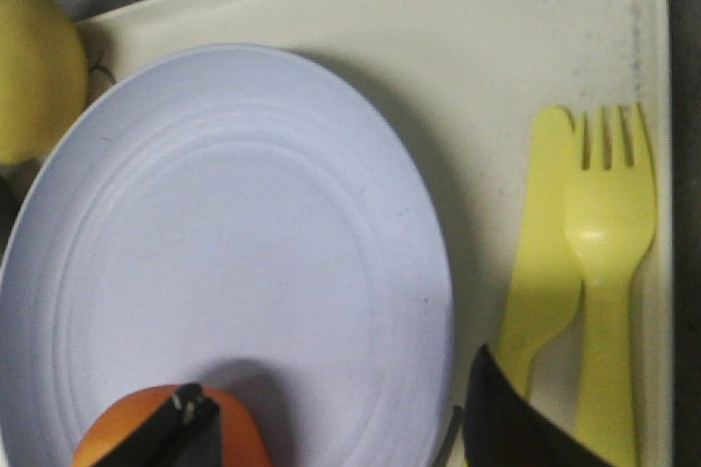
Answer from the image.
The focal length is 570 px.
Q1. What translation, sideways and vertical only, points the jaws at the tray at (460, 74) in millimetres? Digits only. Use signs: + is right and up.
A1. [44, 62]

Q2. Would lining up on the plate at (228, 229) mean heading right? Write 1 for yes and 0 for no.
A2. 0

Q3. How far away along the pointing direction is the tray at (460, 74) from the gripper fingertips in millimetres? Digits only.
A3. 119

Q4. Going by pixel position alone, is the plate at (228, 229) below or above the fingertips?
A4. above

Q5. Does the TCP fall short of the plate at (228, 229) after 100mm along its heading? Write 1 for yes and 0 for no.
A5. 1

